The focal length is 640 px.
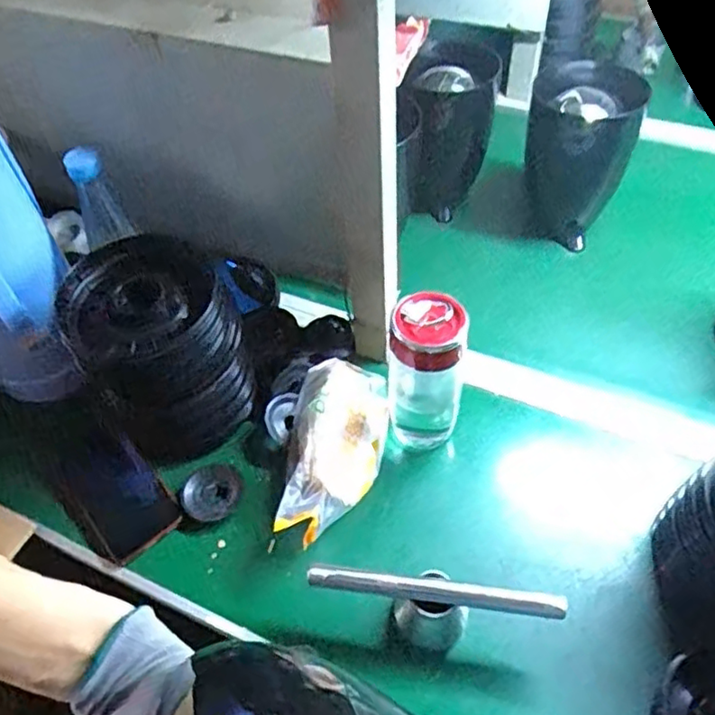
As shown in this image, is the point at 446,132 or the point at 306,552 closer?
the point at 306,552

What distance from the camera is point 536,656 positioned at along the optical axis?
0.539m

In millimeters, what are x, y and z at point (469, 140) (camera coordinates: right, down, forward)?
(150, -291, 856)

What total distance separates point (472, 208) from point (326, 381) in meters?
0.401

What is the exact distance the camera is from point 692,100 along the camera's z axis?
1110 mm

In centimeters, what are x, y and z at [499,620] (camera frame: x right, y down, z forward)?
(12.1, 22.5, 54.5)

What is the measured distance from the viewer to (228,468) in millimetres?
637

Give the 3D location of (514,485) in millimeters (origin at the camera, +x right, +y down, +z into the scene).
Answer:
(156, 128, 637)

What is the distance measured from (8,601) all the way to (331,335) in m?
0.448

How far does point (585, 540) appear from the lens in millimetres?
597

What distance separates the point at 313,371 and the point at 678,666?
0.409 metres

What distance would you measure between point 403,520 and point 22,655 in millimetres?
350

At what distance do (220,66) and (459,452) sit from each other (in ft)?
1.479

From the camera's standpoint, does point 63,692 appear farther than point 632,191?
No

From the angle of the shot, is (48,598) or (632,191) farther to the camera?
(632,191)

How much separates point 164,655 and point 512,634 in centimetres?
31.2

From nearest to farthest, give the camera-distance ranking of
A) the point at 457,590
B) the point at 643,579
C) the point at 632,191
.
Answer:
the point at 457,590 < the point at 643,579 < the point at 632,191

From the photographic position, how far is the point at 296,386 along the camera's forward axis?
0.665m

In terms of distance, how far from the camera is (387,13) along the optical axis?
453mm

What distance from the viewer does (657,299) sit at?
0.795m

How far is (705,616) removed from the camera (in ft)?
1.726

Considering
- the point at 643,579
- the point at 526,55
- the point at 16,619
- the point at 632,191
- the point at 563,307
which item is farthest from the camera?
the point at 526,55

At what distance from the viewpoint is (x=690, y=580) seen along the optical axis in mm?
557
